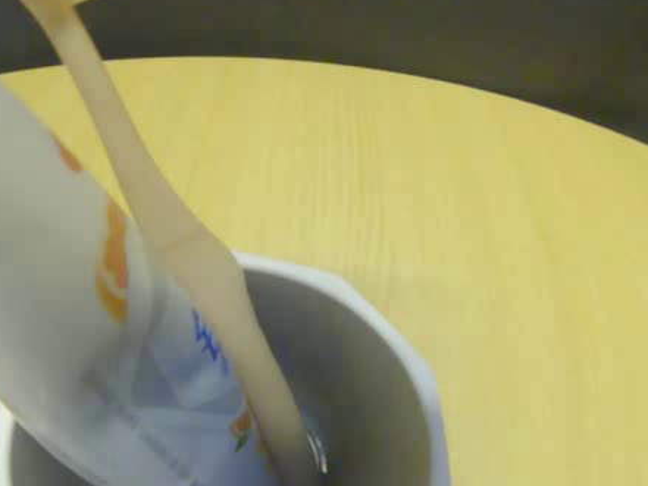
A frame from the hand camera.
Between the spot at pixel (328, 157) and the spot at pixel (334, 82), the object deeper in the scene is the spot at pixel (334, 82).
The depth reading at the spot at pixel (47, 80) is 35 centimetres.
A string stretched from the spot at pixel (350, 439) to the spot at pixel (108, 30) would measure 48 centimetres.
